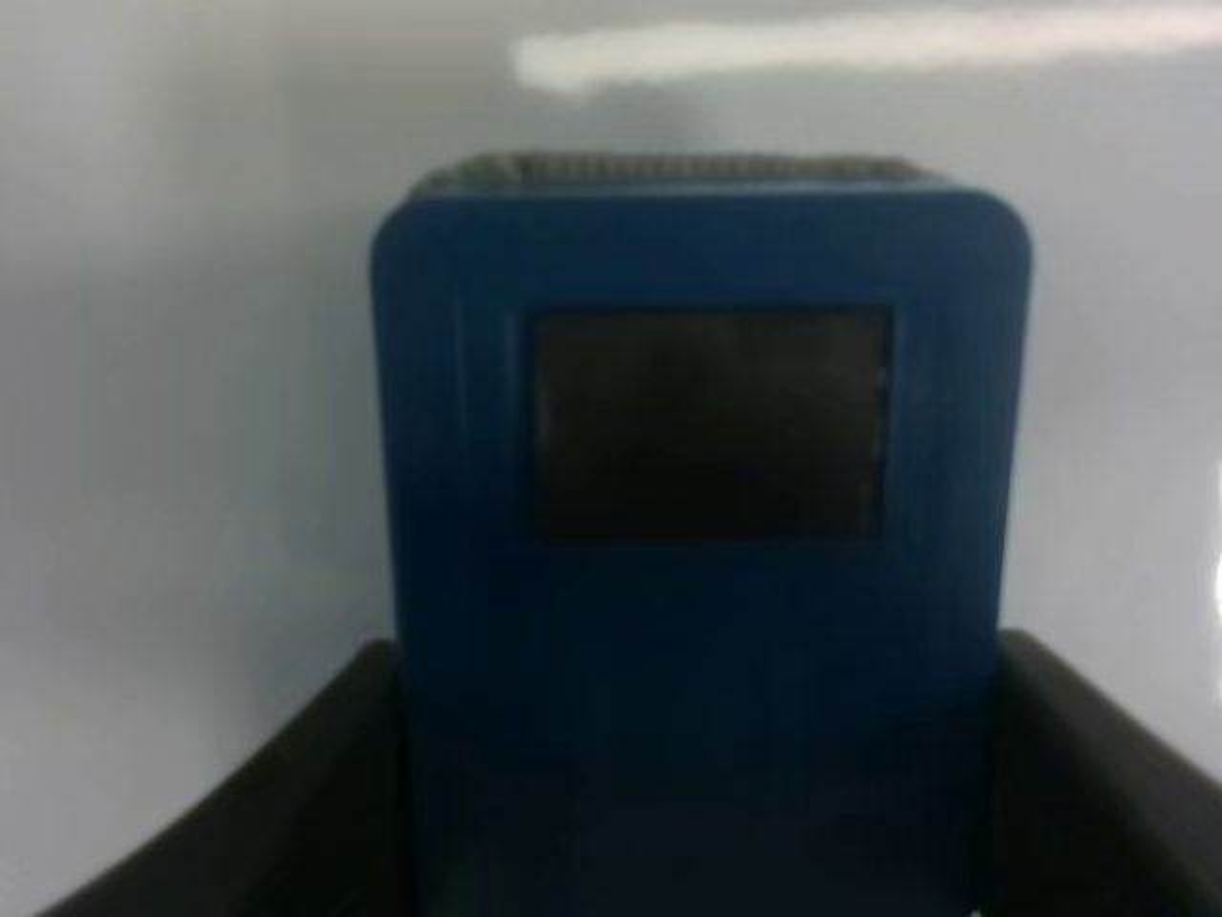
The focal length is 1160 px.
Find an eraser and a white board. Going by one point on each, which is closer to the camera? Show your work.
Eraser: pixel (697, 421), depth: about 9.2 cm
White board: pixel (193, 381), depth: about 12.8 cm
Depths: 9.2 < 12.8
Closer: eraser
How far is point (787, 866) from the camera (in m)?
0.10
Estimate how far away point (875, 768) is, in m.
0.10
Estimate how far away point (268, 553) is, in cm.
13.0
